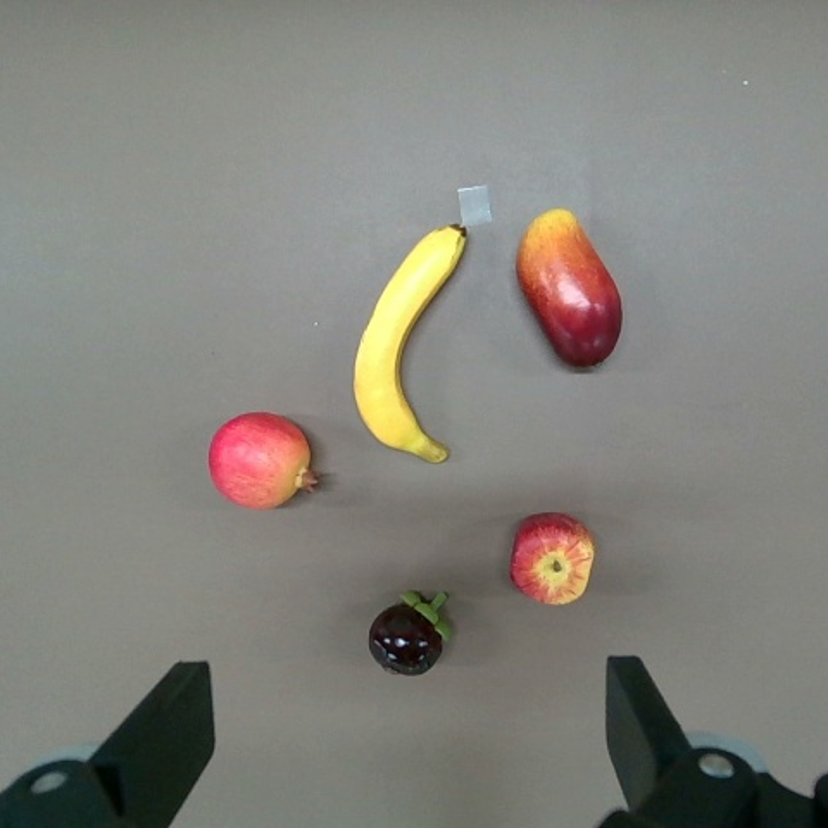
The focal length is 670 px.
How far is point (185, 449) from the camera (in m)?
0.58
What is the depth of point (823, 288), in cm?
52.8
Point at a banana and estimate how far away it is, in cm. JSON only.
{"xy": [387, 413], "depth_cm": 53.1}
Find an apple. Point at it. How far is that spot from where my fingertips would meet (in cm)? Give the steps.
Where the fingertips would meet: pixel (413, 674), depth ≈ 16.4 cm
Apple: pixel (556, 547), depth ≈ 50.6 cm
Forward = object depth − fingertip depth = 50.6 − 16.4 = 34.2 cm
Right of the fingertips ≈ 8.7 cm
Down from the fingertips ≈ 3.3 cm
Straight-line distance = √(forward² + right² + down²) = √(34.2² + 8.7² + 3.3²) = 35.4 cm
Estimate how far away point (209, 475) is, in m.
0.53
